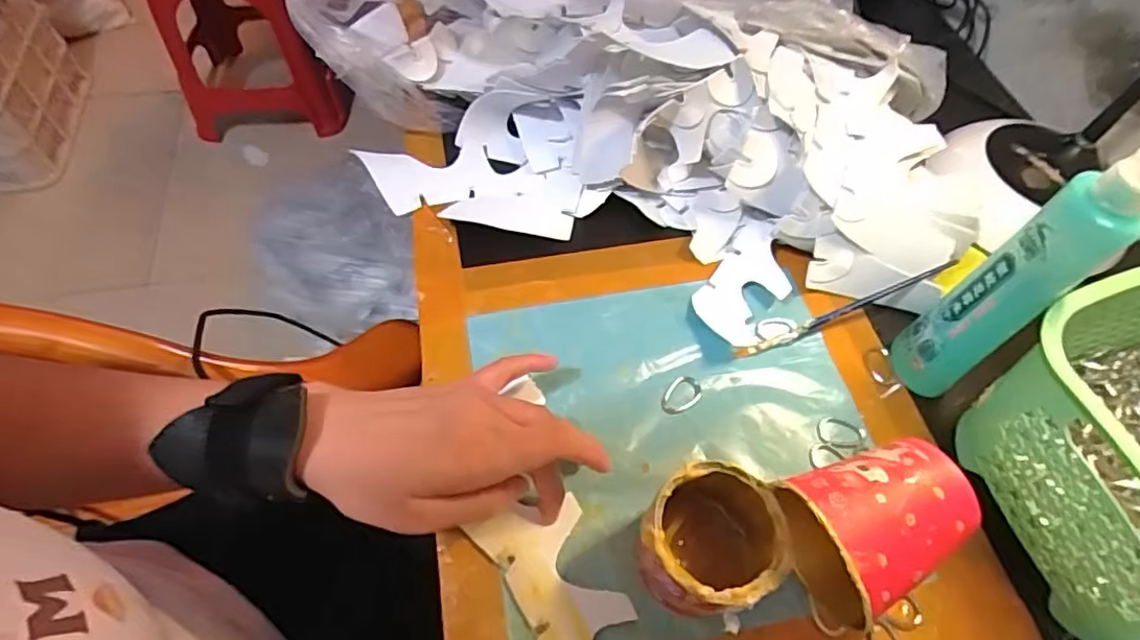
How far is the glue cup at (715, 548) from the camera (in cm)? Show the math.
Edges: (715, 461), (715, 615)
True span parallel to the image plane ≈ 8.1 cm
Span in the image = 615 − 461 = 154 px
Focal length ≈ 610 px
Distance from the camera = focal length × true span ÷ span in the image = 610 × 8.1 ÷ 154 = 32.1 cm
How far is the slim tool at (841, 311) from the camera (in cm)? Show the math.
Edges: (733, 356), (949, 265)
True span parallel to the image plane ≈ 16.4 cm
Span in the image = √((949 − 733)² + (356 − 265)²) = 234 px
Distance from the camera = focal length × true span ÷ span in the image = 610 × 16.4 ÷ 234 = 42.8 cm
